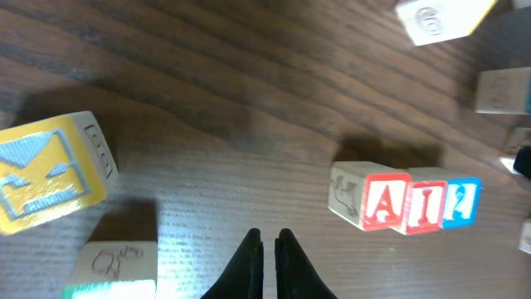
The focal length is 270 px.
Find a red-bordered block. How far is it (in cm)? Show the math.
Pixel: (386, 185)
Edge pixels: (384, 229), (387, 173)
Apparent size = √((387 - 384)² + (229 - 173)²) = 56 px
Actual size ≈ 2.9 cm
Distance from the camera = focal length × actual size / apparent size = 270 × 2.9 / 56 = 14.0 cm
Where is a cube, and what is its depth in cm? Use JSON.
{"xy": [114, 269], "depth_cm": 10.1}
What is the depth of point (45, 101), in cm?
10.3
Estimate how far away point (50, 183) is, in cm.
8.2
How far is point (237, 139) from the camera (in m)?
0.134
